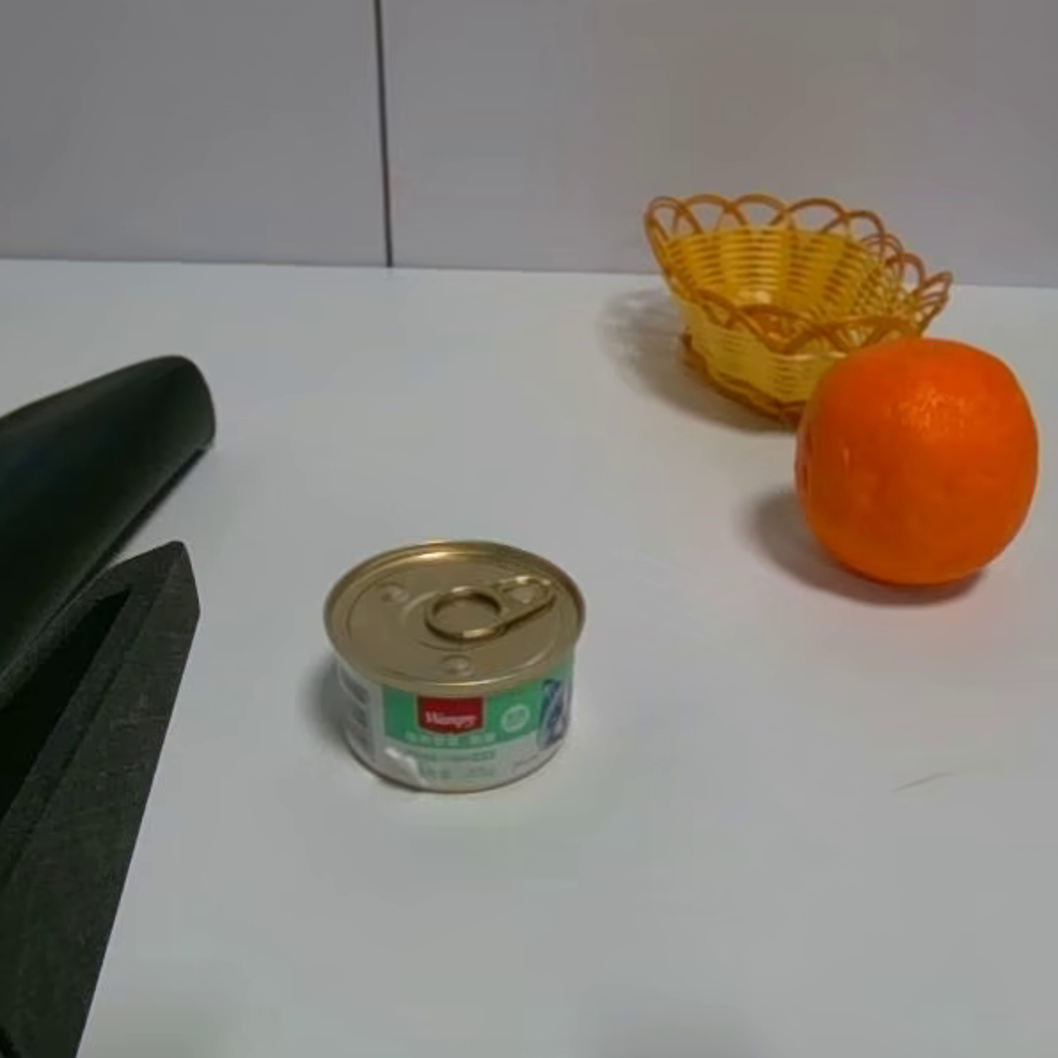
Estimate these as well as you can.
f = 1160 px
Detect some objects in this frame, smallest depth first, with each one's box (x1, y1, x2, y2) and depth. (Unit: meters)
- small tin can: [325, 541, 584, 792], 0.279 m
- orange round object: [795, 337, 1038, 586], 0.336 m
- yellow woven basket: [644, 193, 951, 424], 0.568 m

